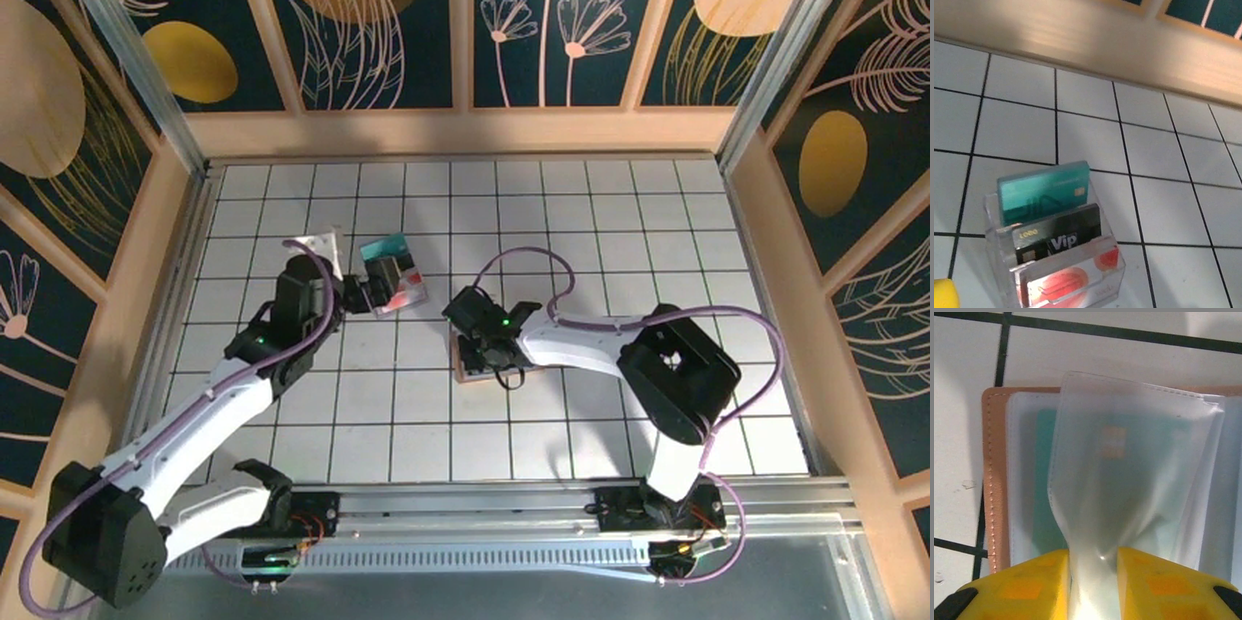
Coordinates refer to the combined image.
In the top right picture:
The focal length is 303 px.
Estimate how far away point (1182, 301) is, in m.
0.329
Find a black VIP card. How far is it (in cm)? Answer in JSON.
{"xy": [1059, 238], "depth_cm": 27.2}
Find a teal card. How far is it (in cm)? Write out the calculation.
Position in the image: (1043, 197)
Opposite edges: (999, 203), (1088, 184)
Size in pixels = sqrt((1088 - 999)**2 + (203 - 184)**2) = 91 px
Physical size ~ 8.6 cm
Depth = focal length * physical size / size in pixels = 303 * 8.6 / 91 = 28.6 cm
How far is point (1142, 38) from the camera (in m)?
0.501
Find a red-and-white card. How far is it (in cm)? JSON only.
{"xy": [1061, 282], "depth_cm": 25.1}
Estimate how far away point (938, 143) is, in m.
0.337
